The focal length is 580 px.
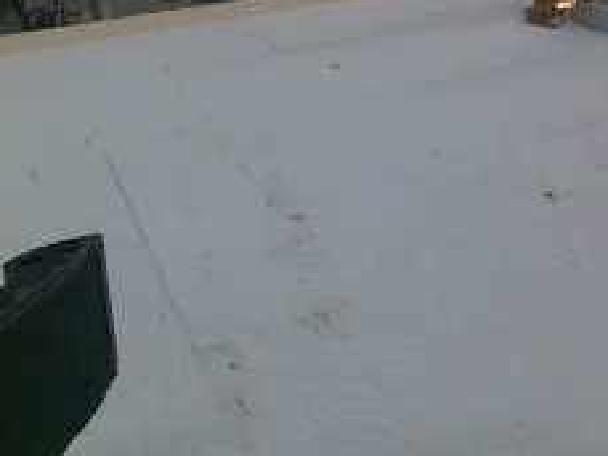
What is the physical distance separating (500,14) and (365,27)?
4.25 inches

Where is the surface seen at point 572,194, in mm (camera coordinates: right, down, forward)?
(123, -15, 257)

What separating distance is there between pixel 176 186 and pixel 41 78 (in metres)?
0.137

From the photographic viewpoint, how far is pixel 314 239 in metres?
0.234

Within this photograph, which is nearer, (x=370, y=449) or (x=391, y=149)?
(x=370, y=449)

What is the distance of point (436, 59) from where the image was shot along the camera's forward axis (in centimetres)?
36.0

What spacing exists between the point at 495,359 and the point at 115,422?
12.2 centimetres

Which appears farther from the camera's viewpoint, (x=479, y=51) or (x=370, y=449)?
(x=479, y=51)

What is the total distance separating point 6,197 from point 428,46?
0.265 metres

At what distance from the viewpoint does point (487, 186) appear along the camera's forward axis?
0.857 ft

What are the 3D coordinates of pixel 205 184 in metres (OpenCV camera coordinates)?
(-0.044, -0.020, 0.261)

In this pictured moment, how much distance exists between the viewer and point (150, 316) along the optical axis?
0.668 ft

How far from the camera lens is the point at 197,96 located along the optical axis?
32.1cm

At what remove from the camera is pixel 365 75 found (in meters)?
0.342

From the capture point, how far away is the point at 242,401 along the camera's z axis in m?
0.179

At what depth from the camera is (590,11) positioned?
0.399 metres

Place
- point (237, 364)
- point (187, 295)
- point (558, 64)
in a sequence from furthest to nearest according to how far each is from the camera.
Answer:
point (558, 64)
point (187, 295)
point (237, 364)

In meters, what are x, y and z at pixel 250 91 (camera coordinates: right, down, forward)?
(-0.029, -0.077, 0.325)

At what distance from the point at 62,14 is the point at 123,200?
1919 mm

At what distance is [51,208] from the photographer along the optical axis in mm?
247

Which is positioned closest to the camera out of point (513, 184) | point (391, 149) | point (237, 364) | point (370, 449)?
point (370, 449)

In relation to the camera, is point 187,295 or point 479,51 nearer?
point 187,295

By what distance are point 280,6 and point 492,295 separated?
0.302 metres
